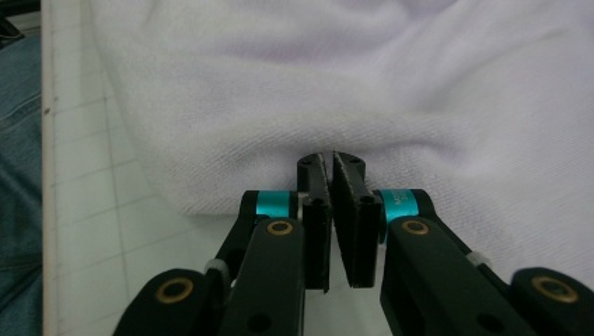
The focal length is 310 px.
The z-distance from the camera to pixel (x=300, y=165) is ten centimetres.
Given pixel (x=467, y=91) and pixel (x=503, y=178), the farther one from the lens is pixel (x=467, y=91).
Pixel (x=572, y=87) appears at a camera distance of fifteen centimetres.
